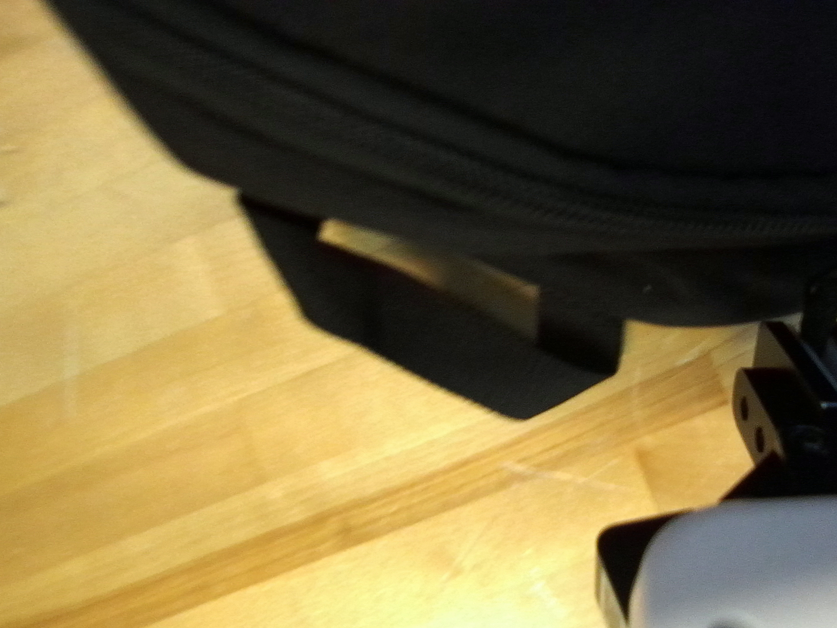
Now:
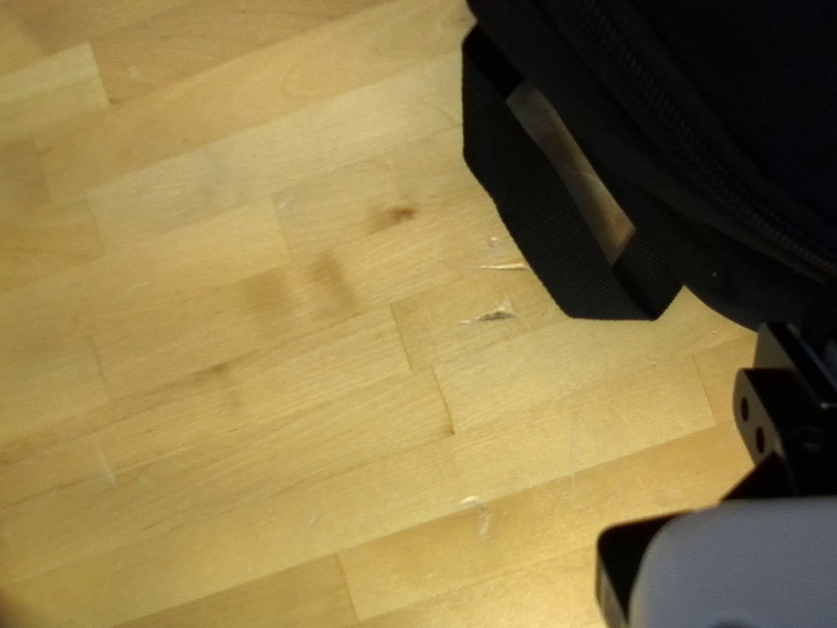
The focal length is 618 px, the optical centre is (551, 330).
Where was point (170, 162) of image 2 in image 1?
out of view
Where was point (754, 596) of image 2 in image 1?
on the gripper
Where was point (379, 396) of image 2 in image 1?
out of view
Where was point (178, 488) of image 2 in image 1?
out of view
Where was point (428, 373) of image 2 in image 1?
out of view
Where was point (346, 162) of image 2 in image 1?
out of view
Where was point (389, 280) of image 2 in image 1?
out of view
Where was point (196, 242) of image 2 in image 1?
out of view
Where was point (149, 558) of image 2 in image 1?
out of view
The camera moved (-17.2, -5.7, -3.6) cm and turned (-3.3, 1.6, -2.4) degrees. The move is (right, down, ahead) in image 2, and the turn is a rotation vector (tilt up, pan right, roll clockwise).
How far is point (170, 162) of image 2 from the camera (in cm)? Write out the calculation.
Match in image 1: out of view, so can't triangulate
Estimated depth ≈ 24.4 cm
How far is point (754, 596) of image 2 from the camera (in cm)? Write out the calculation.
Match in image 1: it moves with the camera, so can't triangulate
Estimated depth ≈ 7.1 cm
